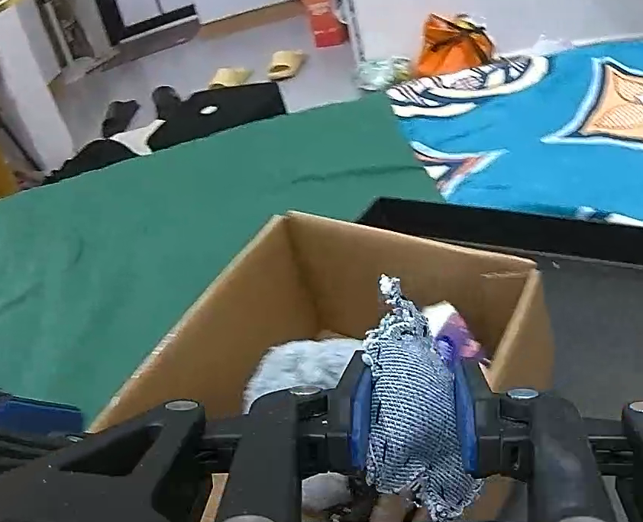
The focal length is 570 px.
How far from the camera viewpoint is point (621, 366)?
0.301m

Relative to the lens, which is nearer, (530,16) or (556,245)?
(556,245)

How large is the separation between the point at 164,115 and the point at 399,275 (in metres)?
1.940

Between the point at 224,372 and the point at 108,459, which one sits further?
the point at 224,372

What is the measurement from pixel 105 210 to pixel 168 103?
150.8 centimetres

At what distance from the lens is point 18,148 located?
1734 mm

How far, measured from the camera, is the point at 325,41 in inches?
84.37

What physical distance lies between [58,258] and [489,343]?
0.507 meters

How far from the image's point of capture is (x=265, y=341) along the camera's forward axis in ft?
1.098

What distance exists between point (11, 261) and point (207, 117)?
0.814m

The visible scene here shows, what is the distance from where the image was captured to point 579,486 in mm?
63

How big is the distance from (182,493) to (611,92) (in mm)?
606

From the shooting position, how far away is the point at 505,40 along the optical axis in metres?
1.522

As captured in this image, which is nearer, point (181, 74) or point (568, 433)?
point (568, 433)

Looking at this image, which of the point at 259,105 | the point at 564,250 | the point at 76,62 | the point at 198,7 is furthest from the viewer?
the point at 76,62

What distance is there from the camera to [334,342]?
0.287m

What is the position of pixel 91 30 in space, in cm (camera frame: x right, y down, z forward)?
(-144.6, -135.3, 307.0)

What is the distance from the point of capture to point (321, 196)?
0.546 metres

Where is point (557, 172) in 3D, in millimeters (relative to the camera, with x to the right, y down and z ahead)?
(207, -78, 469)

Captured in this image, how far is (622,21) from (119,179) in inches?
60.58

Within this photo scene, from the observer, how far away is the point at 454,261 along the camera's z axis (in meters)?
0.279

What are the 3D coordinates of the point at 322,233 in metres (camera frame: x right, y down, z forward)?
(0.001, -0.015, 0.324)

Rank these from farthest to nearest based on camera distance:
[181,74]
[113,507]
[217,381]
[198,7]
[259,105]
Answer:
[198,7] > [181,74] > [259,105] > [217,381] > [113,507]
